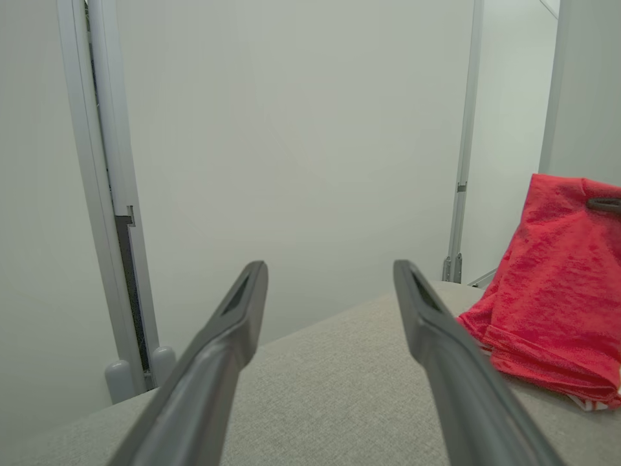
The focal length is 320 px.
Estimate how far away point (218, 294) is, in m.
0.625
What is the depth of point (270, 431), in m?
0.240
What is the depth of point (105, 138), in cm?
46.5
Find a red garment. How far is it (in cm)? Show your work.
Location: (552, 314)
Opposite edges: (533, 382), (593, 181)
Size in the image = √((593 − 533)² + (382 − 181)²) = 210 px
Real size ≈ 19.9 cm
Depth = focal length × real size ÷ size in the image = 320 × 19.9 ÷ 210 = 30.3 cm
